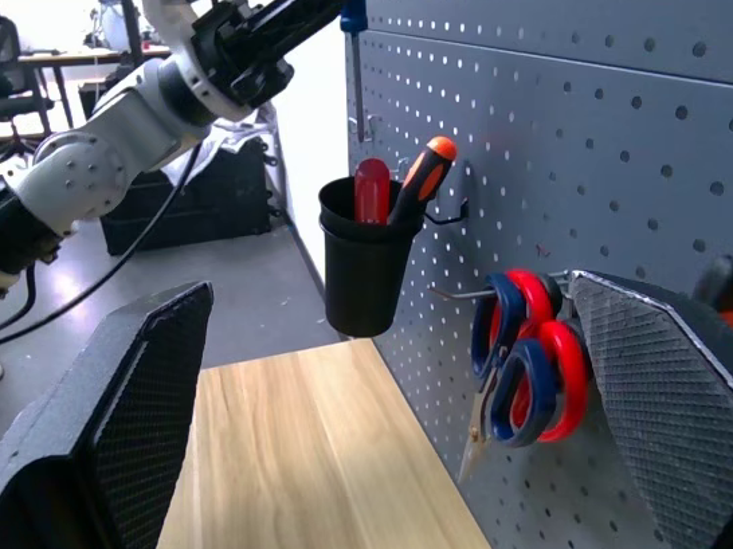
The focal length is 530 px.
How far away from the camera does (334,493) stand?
19.65 inches

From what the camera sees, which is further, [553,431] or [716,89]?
[553,431]

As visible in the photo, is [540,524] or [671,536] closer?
[671,536]

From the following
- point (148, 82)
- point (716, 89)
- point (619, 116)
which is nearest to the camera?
point (716, 89)

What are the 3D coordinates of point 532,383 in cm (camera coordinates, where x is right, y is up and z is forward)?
(7.9, -5.2, 25.7)

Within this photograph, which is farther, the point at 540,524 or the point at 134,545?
the point at 540,524

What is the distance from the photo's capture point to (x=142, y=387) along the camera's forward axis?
0.228 feet

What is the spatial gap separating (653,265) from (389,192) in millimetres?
187

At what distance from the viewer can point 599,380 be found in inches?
3.91

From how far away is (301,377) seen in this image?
0.651 meters

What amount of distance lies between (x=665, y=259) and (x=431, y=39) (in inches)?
10.28

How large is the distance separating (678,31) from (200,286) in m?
0.218

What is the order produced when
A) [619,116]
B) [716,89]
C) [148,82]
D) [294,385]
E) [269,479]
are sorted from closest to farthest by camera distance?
[716,89]
[619,116]
[148,82]
[269,479]
[294,385]

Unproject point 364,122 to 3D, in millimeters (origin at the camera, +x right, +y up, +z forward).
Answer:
(-3, 178, 614)

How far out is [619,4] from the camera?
237 millimetres

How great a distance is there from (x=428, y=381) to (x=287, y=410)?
0.164m

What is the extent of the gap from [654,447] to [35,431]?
0.085 meters

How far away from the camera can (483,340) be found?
31.2cm

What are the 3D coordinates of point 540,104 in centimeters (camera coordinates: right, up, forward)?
(9.8, 9.7, 30.0)

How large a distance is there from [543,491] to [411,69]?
352 mm

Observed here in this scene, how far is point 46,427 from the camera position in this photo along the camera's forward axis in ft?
0.195

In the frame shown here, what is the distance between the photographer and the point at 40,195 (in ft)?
1.034

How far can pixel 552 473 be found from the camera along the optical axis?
367 mm
